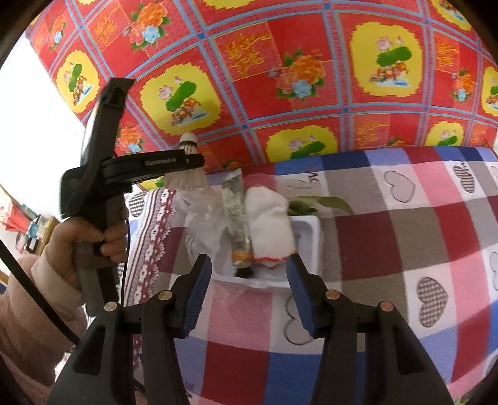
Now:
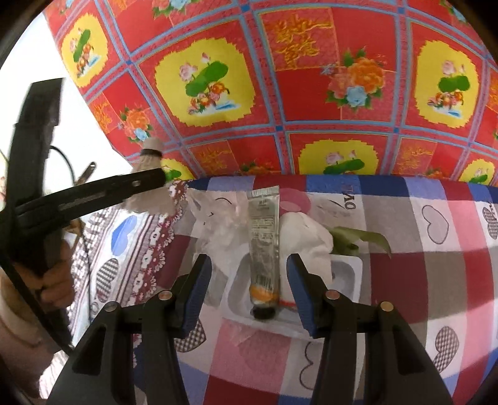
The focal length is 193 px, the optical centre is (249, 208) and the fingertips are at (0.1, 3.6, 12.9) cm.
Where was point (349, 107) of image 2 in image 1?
[298, 98]
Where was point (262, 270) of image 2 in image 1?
[237, 236]
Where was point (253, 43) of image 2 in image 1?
[211, 62]
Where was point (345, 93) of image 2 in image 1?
[291, 88]
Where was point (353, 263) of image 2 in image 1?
[310, 220]
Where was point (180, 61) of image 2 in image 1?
[158, 84]
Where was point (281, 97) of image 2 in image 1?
[241, 101]
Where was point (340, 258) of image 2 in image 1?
[299, 218]
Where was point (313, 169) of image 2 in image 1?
[281, 156]
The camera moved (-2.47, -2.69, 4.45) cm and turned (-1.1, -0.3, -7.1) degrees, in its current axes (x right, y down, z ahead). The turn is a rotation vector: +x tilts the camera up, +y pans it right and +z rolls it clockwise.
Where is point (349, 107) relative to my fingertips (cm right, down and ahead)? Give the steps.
Match in image 1: (298, 98)
Lens distortion: too large to triangulate
Depth by eye ≈ 15.6 cm
Right of the camera ≈ 10.2 cm
Down from the camera ≈ -10.3 cm
From the fingertips = (right, down, depth) - fingertips = (10.2, -10.3, 15.6) - (0.1, 3.6, 12.9) = (10.1, -13.9, 2.7) cm
Would closing now pinch that exact spot? no
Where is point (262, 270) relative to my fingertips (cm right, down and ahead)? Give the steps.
Match in image 1: (237, 236)
Lens distortion: small
Corrected for the turn = (237, 236) rotated by (1.1, 0.3, 7.1) degrees = (235, 231)
Shift in y = 231 - 270 = -39 px
Pixels from centre = 231 - 208 = 23 px
Depth = (focal length × move down - pixels from centre × move ahead) / shift = (193 × (-2.69) - 23 × 4.45) / (-39) = (-519.17 - 102.35) / (-39) = -621.52 / (-39) = 15.9 cm
Right of the camera ≈ 1.1 cm
Down from the camera ≈ 5.3 cm
From the fingertips = (right, down, depth) - fingertips = (1.1, 5.3, 15.9) - (0.1, 3.6, 12.9) = (1.0, 1.7, 3.0) cm
Would closing now pinch that exact spot? no
